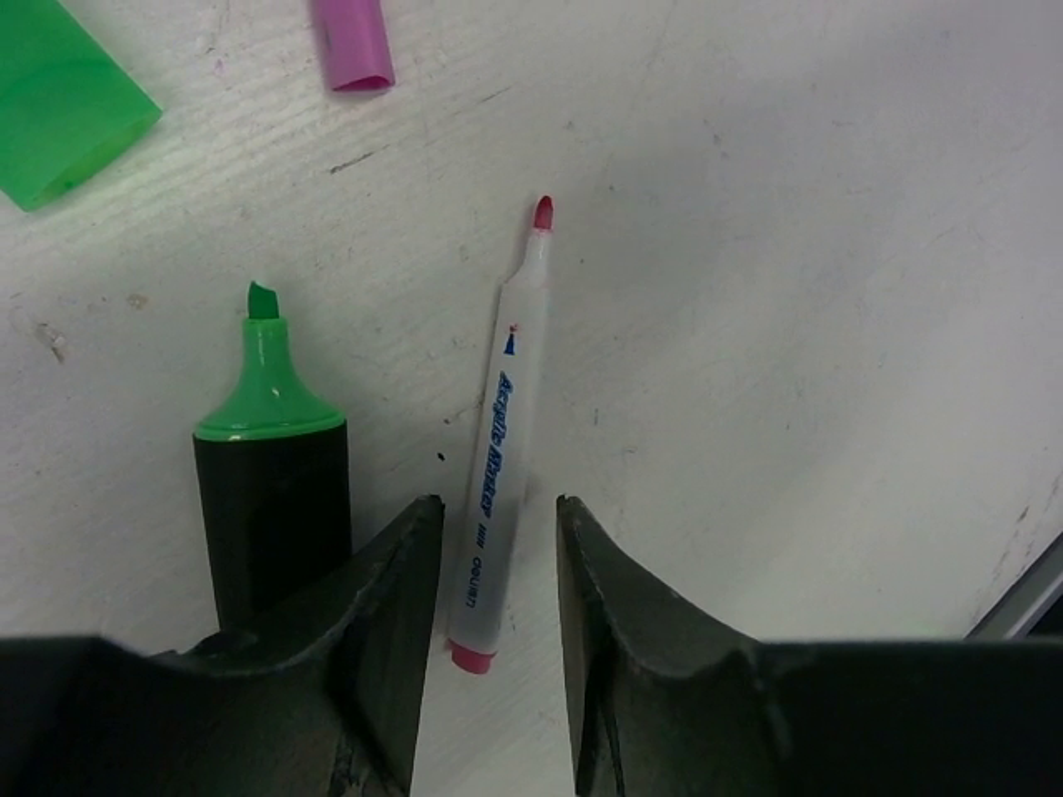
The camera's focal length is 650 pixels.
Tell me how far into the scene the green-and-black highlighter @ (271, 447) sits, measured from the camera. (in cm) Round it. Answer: 12 centimetres
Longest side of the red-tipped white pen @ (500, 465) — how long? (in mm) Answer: 116 millimetres
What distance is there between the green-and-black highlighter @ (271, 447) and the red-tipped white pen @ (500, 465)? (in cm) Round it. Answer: 5 centimetres
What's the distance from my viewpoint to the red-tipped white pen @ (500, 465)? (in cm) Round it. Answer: 15 centimetres
